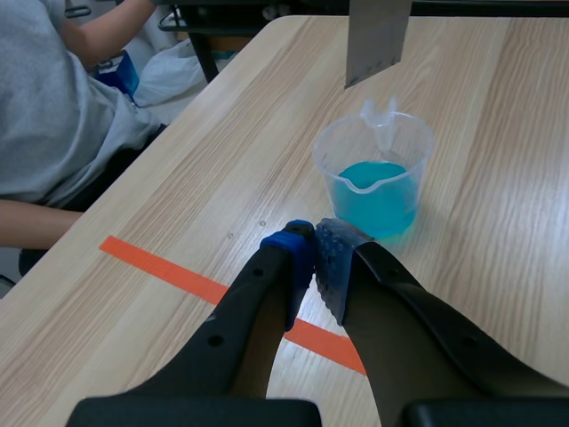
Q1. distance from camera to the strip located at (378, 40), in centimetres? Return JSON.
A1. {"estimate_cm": 19.6}

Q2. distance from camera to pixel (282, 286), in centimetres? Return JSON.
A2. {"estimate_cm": 9.4}

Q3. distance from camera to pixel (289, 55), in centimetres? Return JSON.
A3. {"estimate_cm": 56.5}

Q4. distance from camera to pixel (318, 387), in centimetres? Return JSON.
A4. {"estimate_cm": 25.9}

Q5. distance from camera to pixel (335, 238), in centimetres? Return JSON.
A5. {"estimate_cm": 10.3}

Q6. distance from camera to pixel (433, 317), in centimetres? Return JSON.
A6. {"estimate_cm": 7.1}

